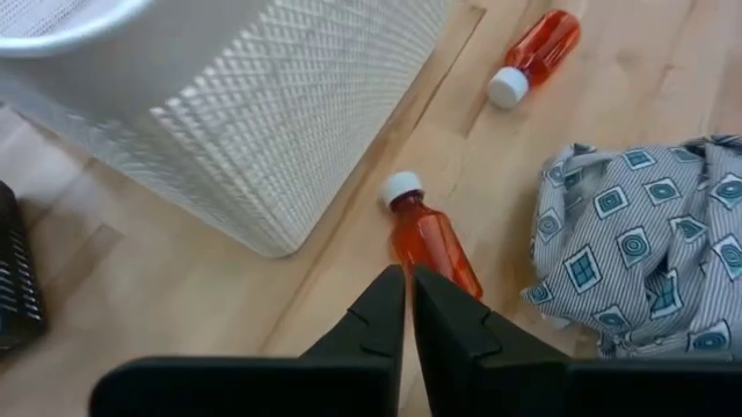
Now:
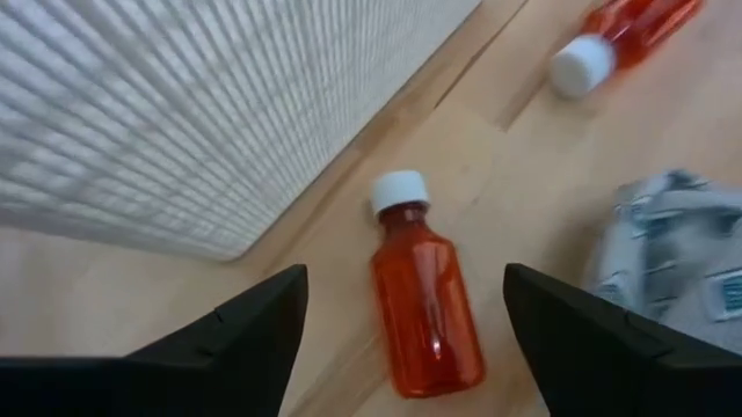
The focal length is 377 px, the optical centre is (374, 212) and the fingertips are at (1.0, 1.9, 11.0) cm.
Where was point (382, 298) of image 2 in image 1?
[404, 257]
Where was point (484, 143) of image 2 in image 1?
[453, 147]
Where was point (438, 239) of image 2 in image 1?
[435, 212]
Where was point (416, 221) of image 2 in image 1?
[417, 203]
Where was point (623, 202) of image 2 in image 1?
[547, 168]
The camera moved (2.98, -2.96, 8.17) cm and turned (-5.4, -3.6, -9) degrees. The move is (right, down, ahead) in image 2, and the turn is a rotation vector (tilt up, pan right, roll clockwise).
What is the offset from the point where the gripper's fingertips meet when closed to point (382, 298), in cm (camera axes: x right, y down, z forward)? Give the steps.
In image 1: (404, 257)
Lens distortion: small
Without the rotation = (404, 257) rotated by (5.4, 3.6, 9) degrees = (423, 228)
Shift in y = 228 - 298 = -70 px
Pixels from centre = 228 - 212 = 16 px
Depth = (focal length * move down - pixels from centre * move ahead) / shift = (377 * (-2.96) - 16 * 8.17) / (-70) = (-1115.92 - 130.72) / (-70) = -1246.64 / (-70) = 17.8 cm
Right of the camera = (x - centre x) * depth / focal length = (382 - 374) * 17.8 / 377 = 0.4 cm
Down from the camera = (y - centre y) * depth / focal length = (298 - 212) * 17.8 / 377 = 4.1 cm
From the fingertips = (right, down, depth) - fingertips = (0.4, 4.1, 17.8) - (1.0, 1.9, 11.0) = (-0.6, 2.2, 6.8) cm
Between the fingers? no
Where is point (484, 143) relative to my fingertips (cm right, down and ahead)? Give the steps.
In image 1: (453, 147)
Lens distortion: small
Without the rotation = (453, 147) rotated by (5.4, 3.6, 9) degrees = (492, 124)
Shift in y = 124 - 143 = -19 px
Pixels from centre = 124 - 212 = -88 px
Depth = (focal length * move down - pixels from centre * move ahead) / shift = (377 * (-2.96) - (-88) * 8.17) / (-19) = (-1115.92 - (-718.96)) / (-19) = -396.96 / (-19) = 20.9 cm
Right of the camera = (x - centre x) * depth / focal length = (484 - 374) * 20.9 / 377 = 6.1 cm
Down from the camera = (y - centre y) * depth / focal length = (143 - 212) * 20.9 / 377 = -3.8 cm
From the fingertips = (right, down, depth) - fingertips = (6.1, -3.8, 20.9) - (1.0, 1.9, 11.0) = (5.1, -5.7, 9.9) cm
Between the fingers? no
